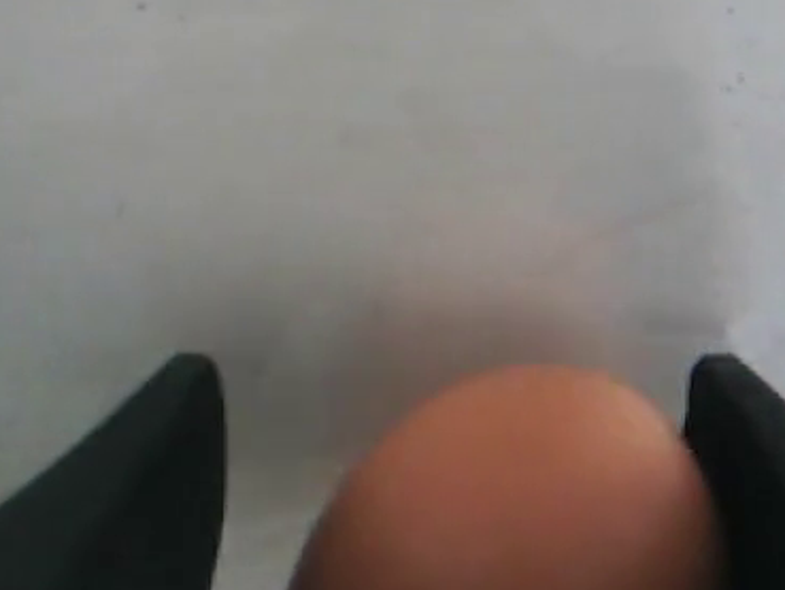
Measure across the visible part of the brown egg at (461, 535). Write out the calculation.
True span: about 3.9 cm
Edges: (313, 535), (720, 535)
Span in pixels = 720 - 313 = 407 px
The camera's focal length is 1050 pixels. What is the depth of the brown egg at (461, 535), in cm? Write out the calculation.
Distance = focal length * true span / span in pixels = 1050 * 3.9 / 407 = 10.1 cm
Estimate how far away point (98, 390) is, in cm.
12.8
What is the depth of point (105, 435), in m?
0.095
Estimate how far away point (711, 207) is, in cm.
12.2
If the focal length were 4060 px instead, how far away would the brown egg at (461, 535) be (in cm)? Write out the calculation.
Distance = focal length * true span / span in pixels = 4060 * 3.9 / 407 = 38.9 cm
